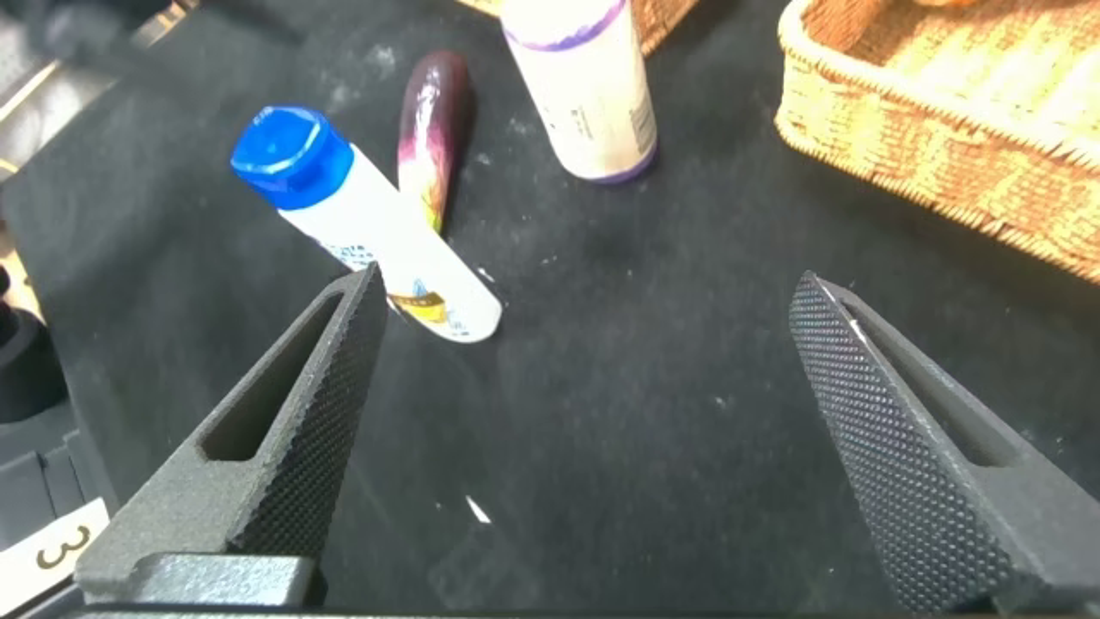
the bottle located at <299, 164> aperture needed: 1.6 inches
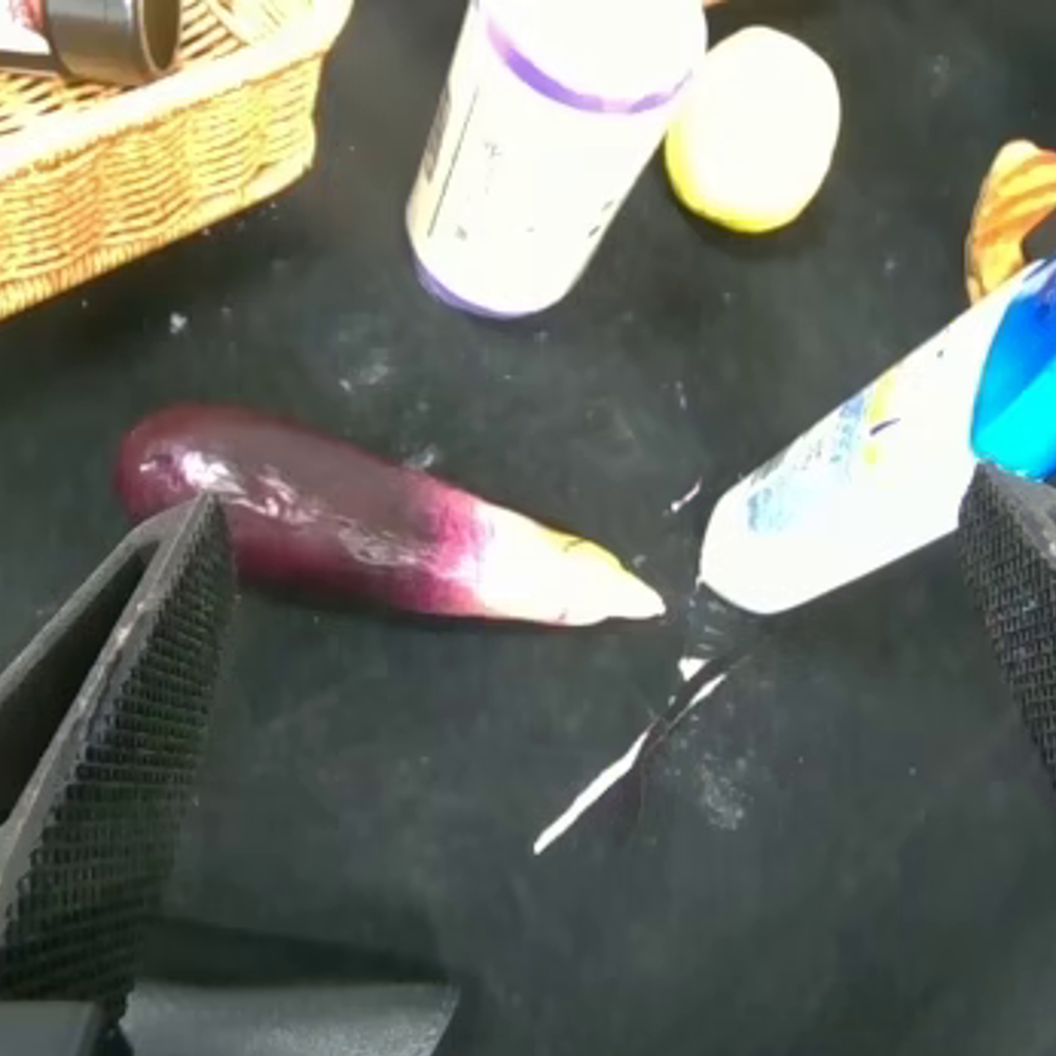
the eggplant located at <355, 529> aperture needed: 1.5 inches
